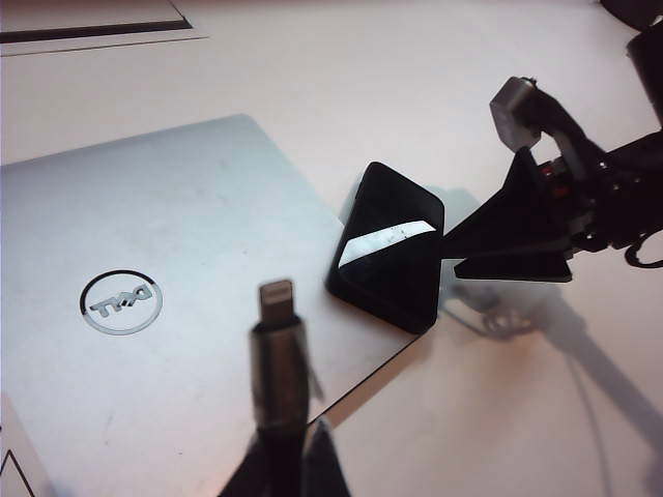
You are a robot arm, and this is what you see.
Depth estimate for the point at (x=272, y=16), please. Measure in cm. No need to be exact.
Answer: 54 centimetres
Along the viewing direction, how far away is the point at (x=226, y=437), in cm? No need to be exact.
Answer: 24 centimetres
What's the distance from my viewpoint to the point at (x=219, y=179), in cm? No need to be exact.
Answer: 34 centimetres
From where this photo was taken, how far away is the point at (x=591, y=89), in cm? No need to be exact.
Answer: 76 centimetres
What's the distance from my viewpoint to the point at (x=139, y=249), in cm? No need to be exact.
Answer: 28 centimetres
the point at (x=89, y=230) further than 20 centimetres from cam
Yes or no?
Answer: yes
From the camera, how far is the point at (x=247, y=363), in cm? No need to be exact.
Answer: 26 centimetres
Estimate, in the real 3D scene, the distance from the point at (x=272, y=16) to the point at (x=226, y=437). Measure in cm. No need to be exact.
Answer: 47 centimetres
